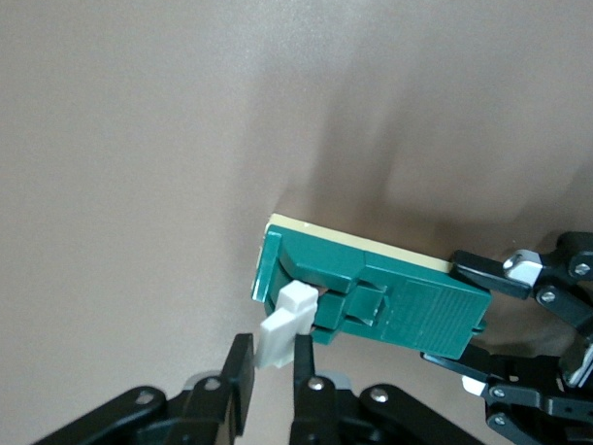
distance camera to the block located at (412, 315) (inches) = 7.3
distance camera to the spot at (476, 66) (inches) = 6.8
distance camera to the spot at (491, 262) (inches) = 7.3
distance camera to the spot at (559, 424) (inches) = 7.7
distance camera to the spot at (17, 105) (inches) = 7.9
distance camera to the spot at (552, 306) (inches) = 6.7
